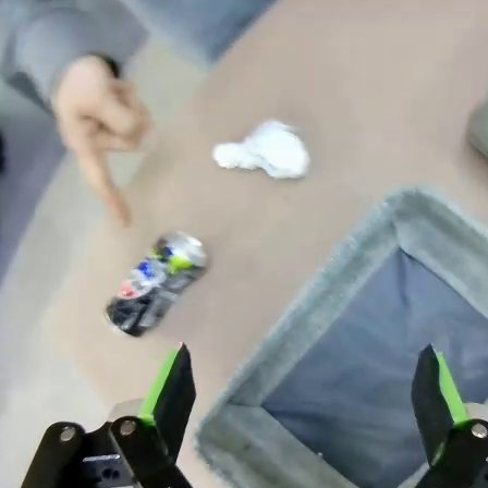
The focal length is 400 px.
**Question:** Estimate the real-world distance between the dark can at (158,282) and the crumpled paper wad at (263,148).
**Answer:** 16.1 cm.

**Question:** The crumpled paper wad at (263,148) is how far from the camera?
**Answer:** 35.8 cm.

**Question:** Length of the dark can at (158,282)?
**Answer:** 12.0 cm.

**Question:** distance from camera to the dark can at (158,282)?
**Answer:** 36.6 cm.

